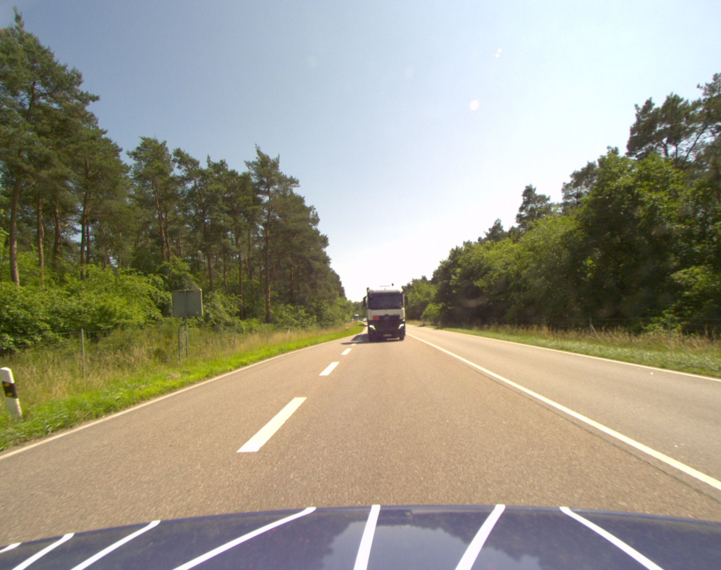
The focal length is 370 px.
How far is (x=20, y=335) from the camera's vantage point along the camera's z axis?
21905 millimetres

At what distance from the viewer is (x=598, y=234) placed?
2617 cm

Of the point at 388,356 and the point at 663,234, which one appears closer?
the point at 388,356

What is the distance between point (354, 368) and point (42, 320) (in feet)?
58.0

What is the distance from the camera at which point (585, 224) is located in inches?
1030

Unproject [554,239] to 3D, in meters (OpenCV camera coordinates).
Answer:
(14.96, -3.43, 27.96)

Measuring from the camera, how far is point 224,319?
3633 centimetres

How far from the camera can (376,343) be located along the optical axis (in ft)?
74.0

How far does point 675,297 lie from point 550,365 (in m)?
15.3

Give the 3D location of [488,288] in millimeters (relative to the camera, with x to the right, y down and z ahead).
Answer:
(13581, 471, 38284)

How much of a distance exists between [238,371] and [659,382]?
11928 millimetres

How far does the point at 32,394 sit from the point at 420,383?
8364 millimetres

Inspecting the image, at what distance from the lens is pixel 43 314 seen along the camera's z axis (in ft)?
67.9

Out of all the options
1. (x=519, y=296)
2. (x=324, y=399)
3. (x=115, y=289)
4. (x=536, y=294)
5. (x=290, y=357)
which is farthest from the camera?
(x=519, y=296)

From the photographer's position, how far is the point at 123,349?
45.9 ft

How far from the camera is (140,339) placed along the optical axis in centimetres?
1491

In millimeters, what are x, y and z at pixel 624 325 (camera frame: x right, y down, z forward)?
(17215, 2659, 22958)

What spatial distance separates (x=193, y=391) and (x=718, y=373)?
12.2 metres

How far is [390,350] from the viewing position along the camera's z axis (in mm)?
17893

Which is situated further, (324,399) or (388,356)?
(388,356)

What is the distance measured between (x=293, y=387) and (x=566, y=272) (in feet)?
83.2

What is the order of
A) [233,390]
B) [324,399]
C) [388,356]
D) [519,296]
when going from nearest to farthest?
[324,399] < [233,390] < [388,356] < [519,296]

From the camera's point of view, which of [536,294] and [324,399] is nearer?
[324,399]
